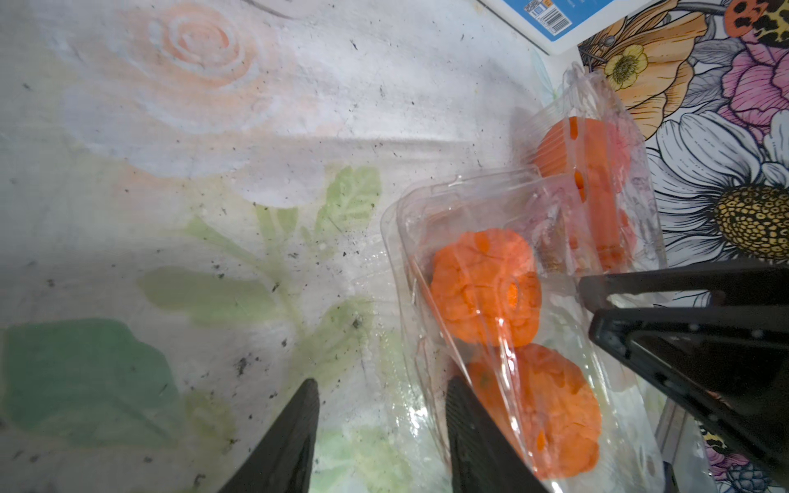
1. open gripper how much for the orange at (486, 293)? Use cm.
The orange at (486, 293) has a width of 5.6 cm.
2. Need depth of the orange at (486, 293) from the camera. Use cm.
The camera sees the orange at (486, 293) at a depth of 13.1 cm.
